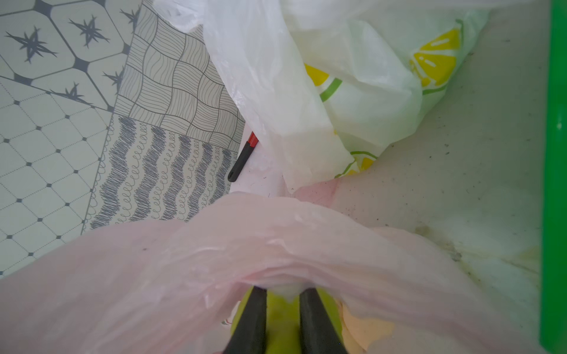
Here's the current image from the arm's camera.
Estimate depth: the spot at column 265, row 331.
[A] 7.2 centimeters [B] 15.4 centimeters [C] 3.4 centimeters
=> [A] 7.2 centimeters
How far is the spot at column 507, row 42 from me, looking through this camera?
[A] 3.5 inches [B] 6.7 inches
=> [B] 6.7 inches
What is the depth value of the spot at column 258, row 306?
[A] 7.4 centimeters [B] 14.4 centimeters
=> [A] 7.4 centimeters
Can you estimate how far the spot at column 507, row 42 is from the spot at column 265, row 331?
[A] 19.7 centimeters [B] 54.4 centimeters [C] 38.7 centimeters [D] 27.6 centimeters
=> [D] 27.6 centimeters
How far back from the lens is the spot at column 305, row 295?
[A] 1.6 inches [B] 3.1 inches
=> [B] 3.1 inches
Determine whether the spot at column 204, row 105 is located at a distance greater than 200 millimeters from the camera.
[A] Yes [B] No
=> [A] Yes
